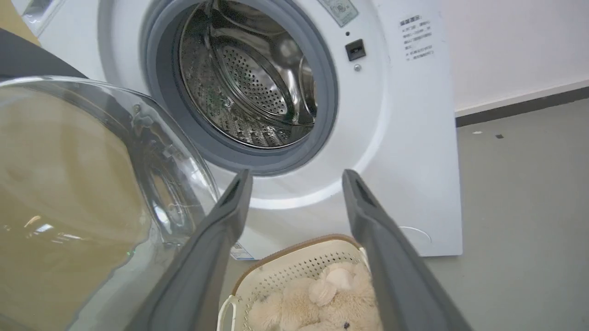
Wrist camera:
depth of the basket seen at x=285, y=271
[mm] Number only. 515
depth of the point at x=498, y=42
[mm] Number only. 618
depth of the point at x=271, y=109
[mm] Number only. 775
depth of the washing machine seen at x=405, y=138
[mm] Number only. 319
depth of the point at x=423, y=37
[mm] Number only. 240
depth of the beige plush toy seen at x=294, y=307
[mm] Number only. 423
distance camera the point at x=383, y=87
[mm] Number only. 299
